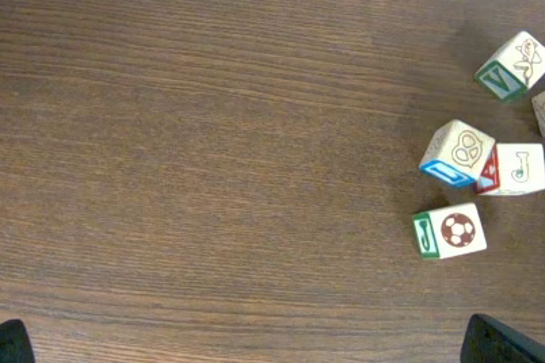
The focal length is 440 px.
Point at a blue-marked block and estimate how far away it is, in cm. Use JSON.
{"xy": [434, 167], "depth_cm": 29.3}
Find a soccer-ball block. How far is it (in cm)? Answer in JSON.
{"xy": [449, 232], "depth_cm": 27.1}
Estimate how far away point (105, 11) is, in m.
0.326
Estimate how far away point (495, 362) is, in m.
0.083
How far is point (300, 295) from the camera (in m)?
0.294
